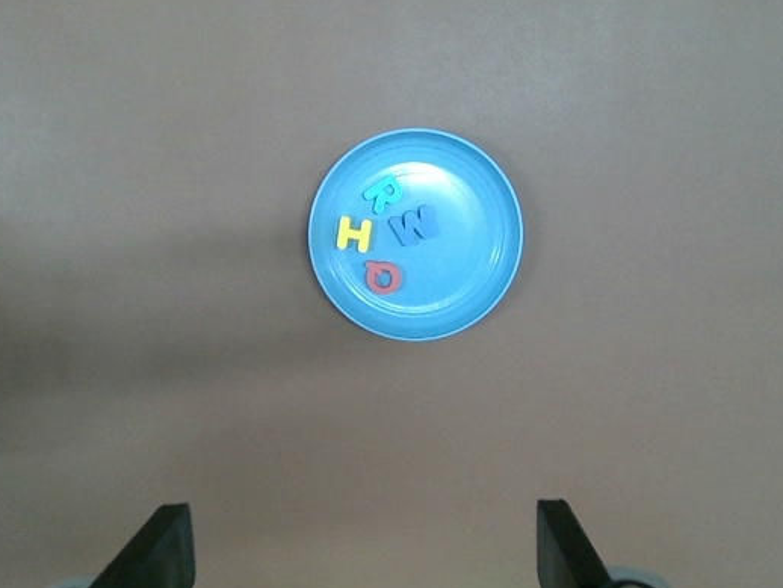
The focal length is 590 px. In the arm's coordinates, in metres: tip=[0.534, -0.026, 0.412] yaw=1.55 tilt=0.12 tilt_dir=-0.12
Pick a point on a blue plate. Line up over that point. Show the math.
Blue plate: at (417, 219)
Where the gripper would land: (394, 258)
Error right in the image ≈ 0.022 m
Error up in the image ≈ 0.037 m
Image right, in the arm's axes = (cos(yaw), sin(yaw)) = (cos(1.55), sin(1.55)) = (0.021, 1.000)
Image up, in the arm's axes = (-sin(yaw), cos(yaw)) = (-1.000, 0.021)
Move = error right × image right + error up × image up = 0.022 × (0.021, 1.000) + 0.037 × (-1.000, 0.021) = (-0.037, 0.023) m
Goal = tip + move = (0.534, -0.026) + (-0.037, 0.023) = (0.497, -0.003) m
Distance to move = √((-0.037)² + 0.023²) = 0.044 m
Lined up already (within 0.02 m)? 0.044 ≥ 0.02, so no
